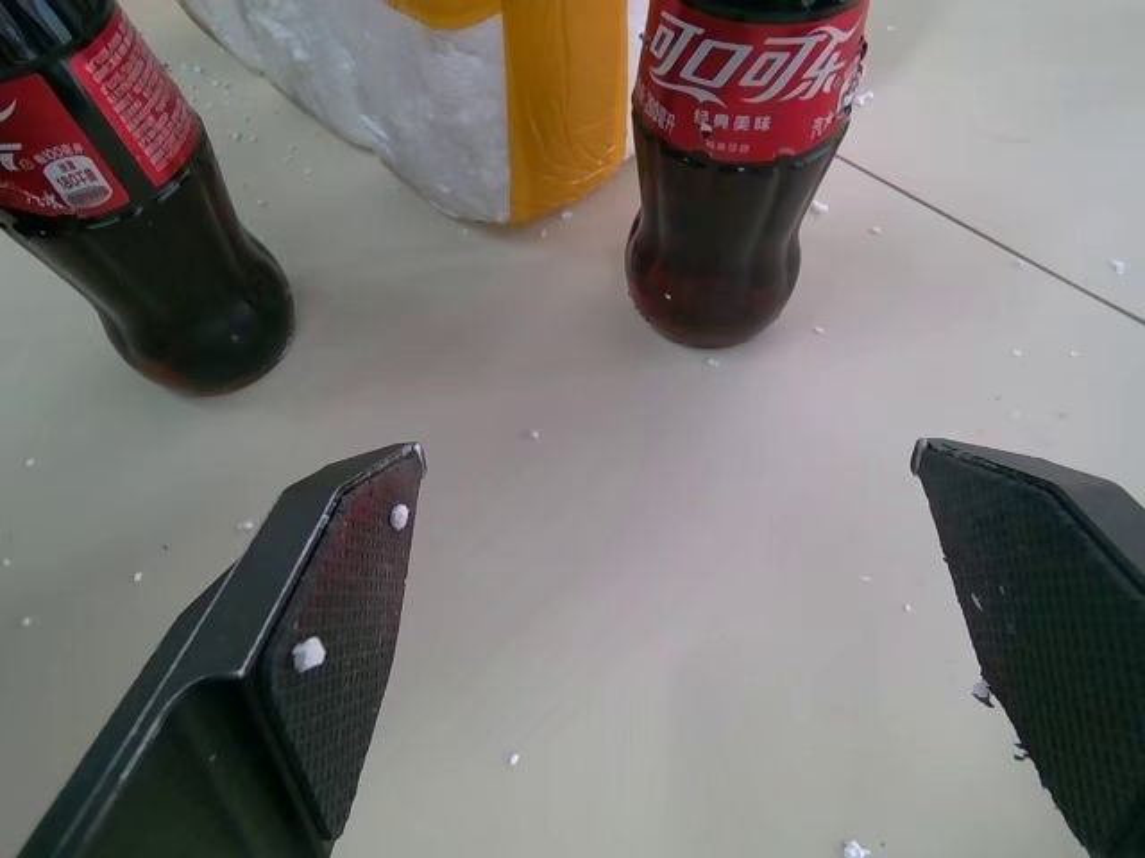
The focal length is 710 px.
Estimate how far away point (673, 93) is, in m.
0.161
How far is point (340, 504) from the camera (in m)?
0.076
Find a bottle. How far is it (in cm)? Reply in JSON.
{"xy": [745, 81], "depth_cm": 15.4}
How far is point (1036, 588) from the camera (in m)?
0.074
